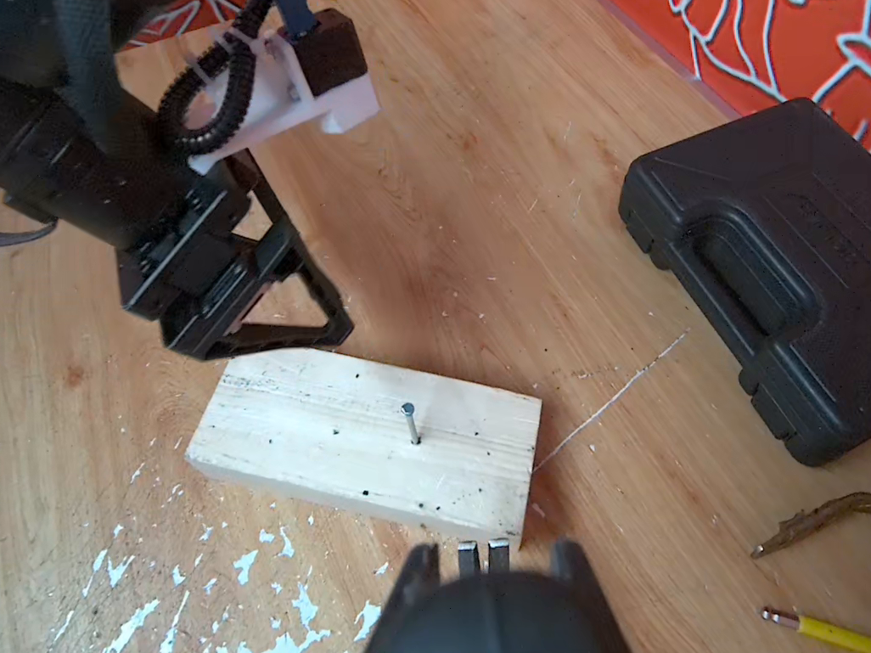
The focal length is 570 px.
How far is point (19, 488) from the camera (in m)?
0.361
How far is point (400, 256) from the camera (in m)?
0.470
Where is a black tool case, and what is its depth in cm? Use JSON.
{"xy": [850, 297], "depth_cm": 38.0}
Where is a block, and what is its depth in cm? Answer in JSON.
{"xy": [301, 431], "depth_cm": 35.0}
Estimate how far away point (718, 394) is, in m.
0.410
